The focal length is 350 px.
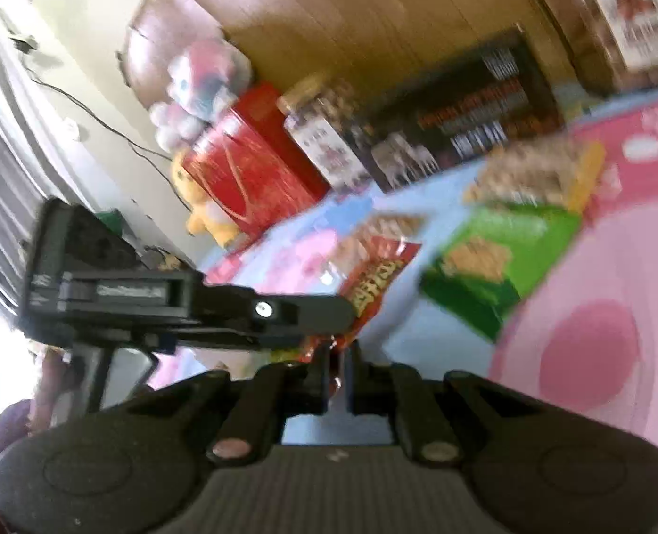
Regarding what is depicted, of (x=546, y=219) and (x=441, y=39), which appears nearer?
(x=546, y=219)

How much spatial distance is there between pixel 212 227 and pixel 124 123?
0.439 meters

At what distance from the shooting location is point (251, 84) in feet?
1.691

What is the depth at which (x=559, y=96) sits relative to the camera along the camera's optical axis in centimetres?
25.9

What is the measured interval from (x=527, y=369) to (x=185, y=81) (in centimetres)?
56.3

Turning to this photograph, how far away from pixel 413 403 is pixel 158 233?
0.920 metres

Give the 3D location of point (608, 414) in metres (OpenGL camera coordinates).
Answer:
(0.094, -0.050, -0.082)

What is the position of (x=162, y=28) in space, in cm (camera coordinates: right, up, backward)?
(-32.9, 46.7, -51.0)

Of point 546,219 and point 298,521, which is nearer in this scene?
point 298,521

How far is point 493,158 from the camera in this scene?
8.52 inches

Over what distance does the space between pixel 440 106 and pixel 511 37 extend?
8.8cm

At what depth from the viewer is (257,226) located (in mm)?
609

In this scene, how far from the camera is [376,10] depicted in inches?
14.30

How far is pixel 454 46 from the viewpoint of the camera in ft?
1.173

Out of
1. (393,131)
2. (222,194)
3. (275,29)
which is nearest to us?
(393,131)

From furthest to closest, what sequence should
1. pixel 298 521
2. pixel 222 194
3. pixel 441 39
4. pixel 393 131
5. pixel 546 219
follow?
1. pixel 222 194
2. pixel 441 39
3. pixel 393 131
4. pixel 546 219
5. pixel 298 521

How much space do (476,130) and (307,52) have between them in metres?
0.329

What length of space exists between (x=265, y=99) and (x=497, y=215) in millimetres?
411

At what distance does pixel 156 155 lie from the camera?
825 mm

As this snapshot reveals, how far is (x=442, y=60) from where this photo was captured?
37.9cm

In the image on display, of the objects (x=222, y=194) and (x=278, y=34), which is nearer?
(x=278, y=34)

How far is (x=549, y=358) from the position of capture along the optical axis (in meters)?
0.115

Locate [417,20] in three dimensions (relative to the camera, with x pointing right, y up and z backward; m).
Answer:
(0.111, 0.311, -0.353)
